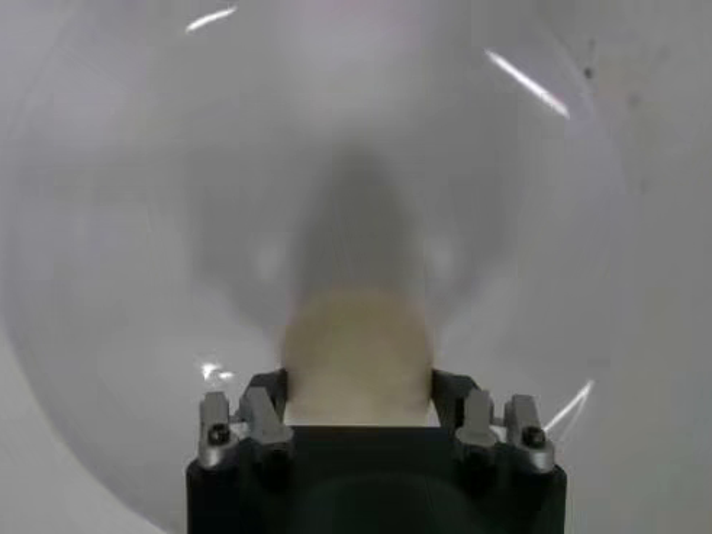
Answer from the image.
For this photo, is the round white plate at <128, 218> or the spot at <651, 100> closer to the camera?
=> The round white plate at <128, 218>
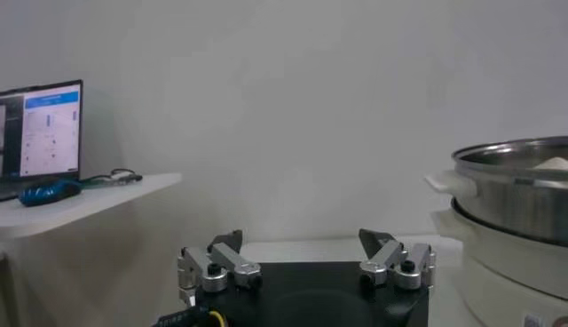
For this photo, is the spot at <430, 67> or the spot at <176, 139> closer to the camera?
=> The spot at <430, 67>
